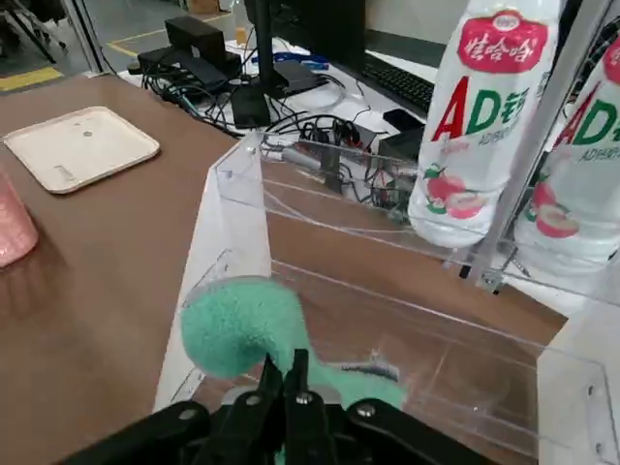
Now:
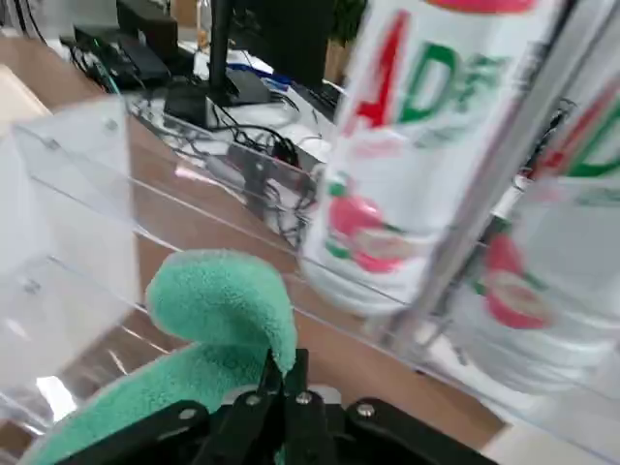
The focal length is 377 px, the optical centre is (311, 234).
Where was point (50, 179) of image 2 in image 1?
[232, 196]
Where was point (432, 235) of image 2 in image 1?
[497, 191]
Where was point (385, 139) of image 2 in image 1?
[460, 143]
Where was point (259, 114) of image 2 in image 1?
[311, 99]
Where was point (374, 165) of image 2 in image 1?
[456, 157]
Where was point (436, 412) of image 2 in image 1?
[515, 320]
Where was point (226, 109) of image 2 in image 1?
[282, 101]
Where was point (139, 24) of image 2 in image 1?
[191, 41]
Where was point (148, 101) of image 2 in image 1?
[218, 109]
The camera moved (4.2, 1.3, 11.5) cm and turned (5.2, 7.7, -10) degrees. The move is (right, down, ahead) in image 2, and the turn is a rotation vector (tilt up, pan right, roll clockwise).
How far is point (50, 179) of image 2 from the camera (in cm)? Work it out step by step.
Match in image 1: (232, 196)
Lens distortion: small
With the camera's turn undone = (232, 196) rotated by (-5.2, -7.7, 10) degrees = (183, 211)
Disparity in x = 183 - 50 = 133 px
Pixels from centre = 183 - 311 = -128 px
Depth = (focal length · move right - pixels from centre · move ahead) / disparity = (377 · 4.2 - (-128) · 11.5) / 133 = (1583.4 - (-1472)) / 133 = 3055.4 / 133 = 23.0 cm
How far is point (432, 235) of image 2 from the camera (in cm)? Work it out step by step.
Match in image 1: (497, 191)
Lens distortion: small
With the camera's turn undone = (497, 191) rotated by (-5.2, -7.7, 10) degrees = (439, 253)
Disparity in y = 253 - 235 = 18 px
Pixels from centre = 253 - 234 = 19 px
Depth = (focal length · move down - pixels from centre · move ahead) / disparity = (377 · 1.3 - 19 · 11.5) / 18 = (490.1 - 218.5) / 18 = 271.6 / 18 = 15.1 cm
